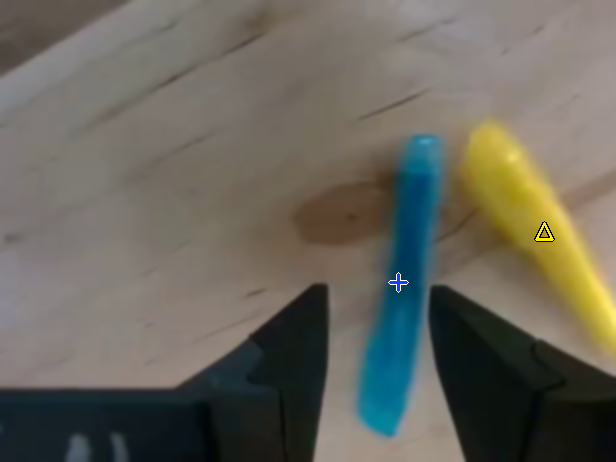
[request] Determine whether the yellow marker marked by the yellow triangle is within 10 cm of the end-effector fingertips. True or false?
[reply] True
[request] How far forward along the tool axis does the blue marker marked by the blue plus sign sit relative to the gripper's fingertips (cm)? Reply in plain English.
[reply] Approximately 0.9 cm.
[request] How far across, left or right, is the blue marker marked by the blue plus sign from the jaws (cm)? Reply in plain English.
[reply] It's 0.4 cm right.
